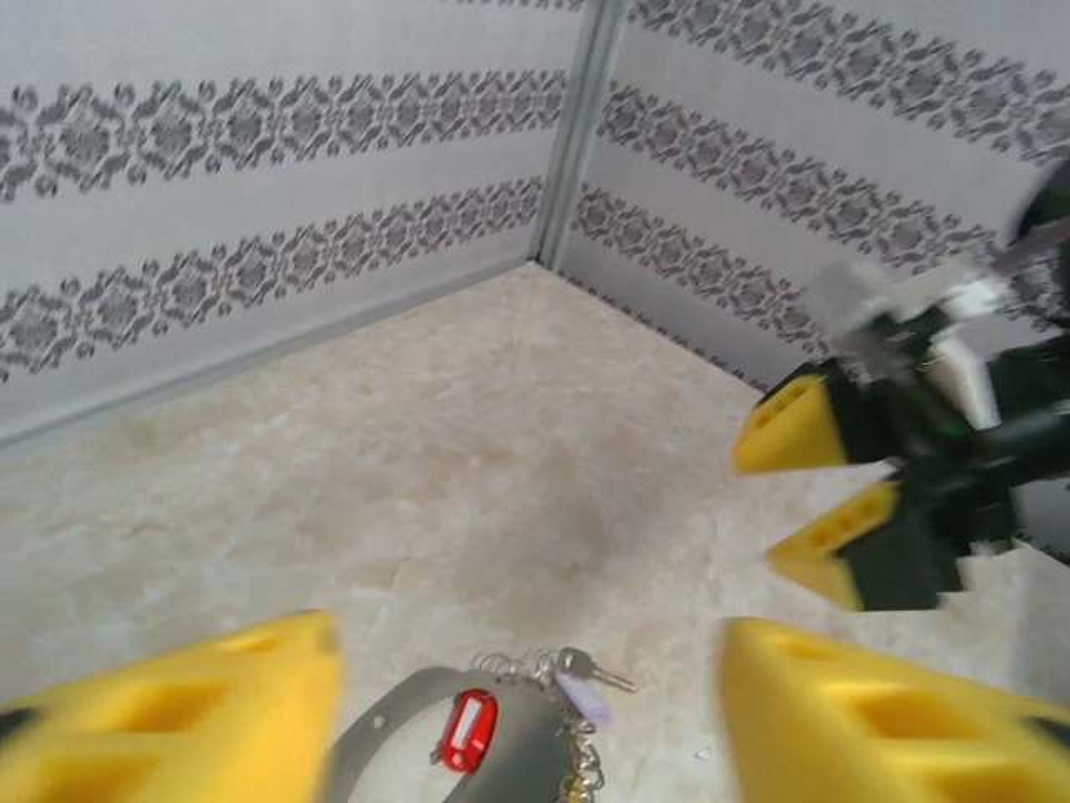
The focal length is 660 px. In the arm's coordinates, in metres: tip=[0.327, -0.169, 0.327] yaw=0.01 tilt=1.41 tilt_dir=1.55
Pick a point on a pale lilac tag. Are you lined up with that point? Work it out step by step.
Pale lilac tag: at (580, 693)
Spot straight below the gripper: below the image
Offset right in the image ≈ 0.100 m
Offset up in the image ≈ 0.182 m
Image right, in the arm's axes = (cos(yaw), sin(yaw)) = (cos(0.01), sin(0.01)) = (1.000, 0.010)
Image up, in the arm's axes = (-sin(yaw), cos(yaw)) = (-0.010, 1.000)
Move = offset right * image right + offset up * image up = 0.100 * (1.000, 0.010) + 0.182 * (-0.010, 1.000) = (0.098, 0.183) m
Goal = tip + move = (0.327, -0.169) + (0.098, 0.183) = (0.425, 0.014) m
Length of the move = sqrt(0.098^2 + 0.183^2) = 0.208 m
Lined up (within 0.02 m)? 0.208 >= 0.02, so no
